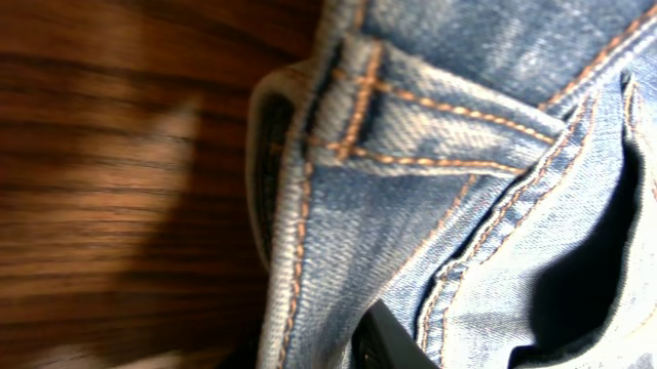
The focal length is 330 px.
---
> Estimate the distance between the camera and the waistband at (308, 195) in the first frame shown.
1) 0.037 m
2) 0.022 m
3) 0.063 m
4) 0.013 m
3) 0.063 m
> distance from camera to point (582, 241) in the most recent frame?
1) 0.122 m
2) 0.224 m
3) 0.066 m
1) 0.122 m
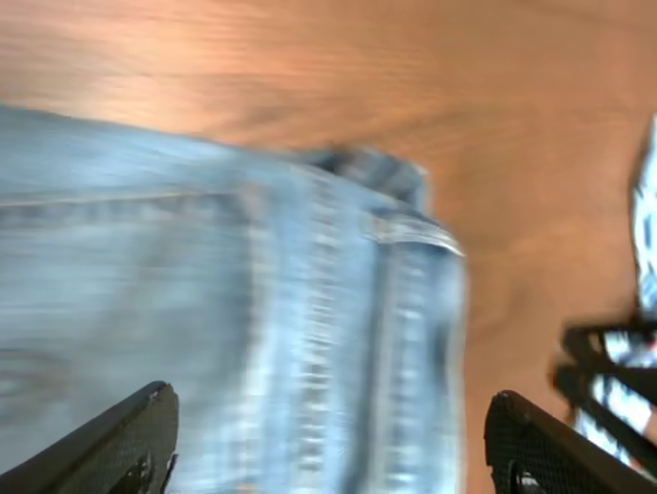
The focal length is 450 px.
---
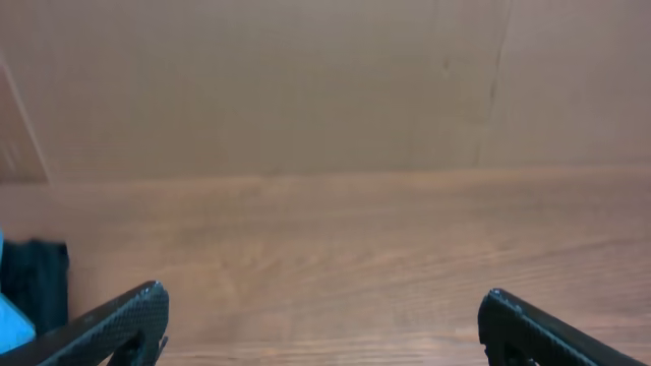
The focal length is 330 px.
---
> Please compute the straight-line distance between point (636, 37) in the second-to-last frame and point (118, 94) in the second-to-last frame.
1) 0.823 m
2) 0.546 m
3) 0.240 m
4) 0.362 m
2) 0.546 m
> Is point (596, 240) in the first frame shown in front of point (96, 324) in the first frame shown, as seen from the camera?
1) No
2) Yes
1) No
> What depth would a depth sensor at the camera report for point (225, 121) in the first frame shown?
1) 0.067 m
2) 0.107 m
1) 0.067 m
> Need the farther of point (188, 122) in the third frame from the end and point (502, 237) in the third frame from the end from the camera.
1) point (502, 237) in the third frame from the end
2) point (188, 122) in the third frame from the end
1) point (502, 237) in the third frame from the end
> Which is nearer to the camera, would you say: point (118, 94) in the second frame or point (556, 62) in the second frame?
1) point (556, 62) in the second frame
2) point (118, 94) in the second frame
2) point (118, 94) in the second frame
